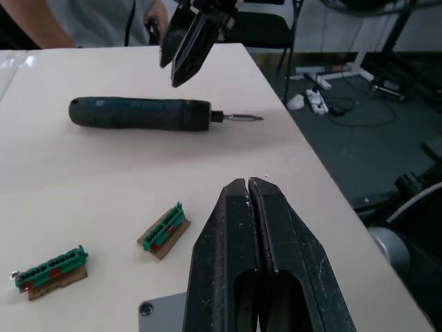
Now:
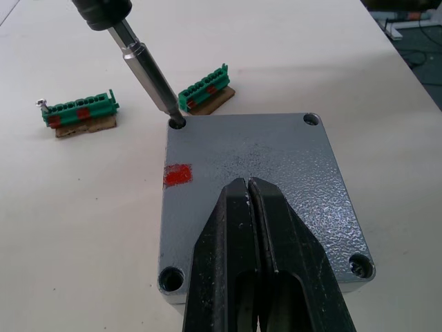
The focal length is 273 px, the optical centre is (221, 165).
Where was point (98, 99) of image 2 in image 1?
[69, 257]
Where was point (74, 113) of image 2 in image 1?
[46, 274]
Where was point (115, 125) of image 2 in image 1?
[86, 276]
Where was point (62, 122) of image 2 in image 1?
[35, 285]
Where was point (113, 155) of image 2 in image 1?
[87, 310]
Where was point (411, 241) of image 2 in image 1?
out of view
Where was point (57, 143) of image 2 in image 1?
[30, 305]
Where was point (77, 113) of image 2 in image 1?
[49, 273]
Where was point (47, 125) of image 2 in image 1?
[21, 291]
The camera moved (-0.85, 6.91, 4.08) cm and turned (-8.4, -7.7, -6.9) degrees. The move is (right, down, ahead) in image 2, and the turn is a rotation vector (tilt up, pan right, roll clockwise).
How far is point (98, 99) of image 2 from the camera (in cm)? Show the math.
In image 1: (69, 257)
Lens distortion: small
Without the rotation = (69, 257) rotated by (8.4, 7.7, 6.9) degrees = (111, 195)
Shift in y = 195 - 99 = 96 px
Pixels from centre = 195 - 165 = 30 px
Depth = (focal length · move down - pixels from centre · move ahead) / shift = (273 · 6.91 - 30 · 4.08) / 96 = (1886.43 - 122.4) / 96 = 1764.03 / 96 = 18.4 cm
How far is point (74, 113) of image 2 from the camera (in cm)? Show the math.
In image 1: (46, 274)
Lens distortion: small
Without the rotation = (46, 274) rotated by (8.4, 7.7, 6.9) degrees = (91, 207)
Shift in y = 207 - 113 = 94 px
Pixels from centre = 207 - 165 = 42 px
Depth = (focal length · move down - pixels from centre · move ahead) / shift = (273 · 6.91 - 42 · 4.08) / 94 = (1886.43 - 171.36) / 94 = 1715.07 / 94 = 18.2 cm
